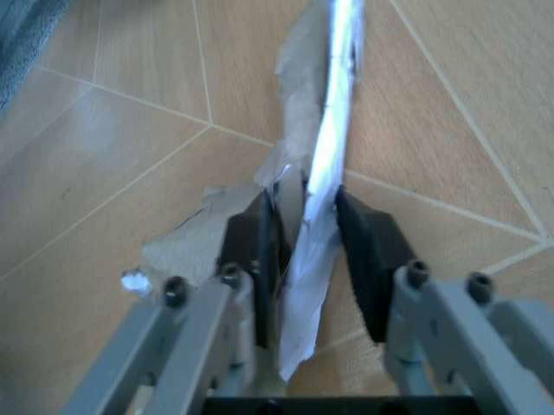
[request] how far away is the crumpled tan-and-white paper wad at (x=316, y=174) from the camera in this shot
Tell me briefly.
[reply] It's 12.2 cm away.
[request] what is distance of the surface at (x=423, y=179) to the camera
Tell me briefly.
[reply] Close to 15.0 cm.
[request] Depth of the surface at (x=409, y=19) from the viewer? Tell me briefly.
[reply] Looks like 18.3 cm.
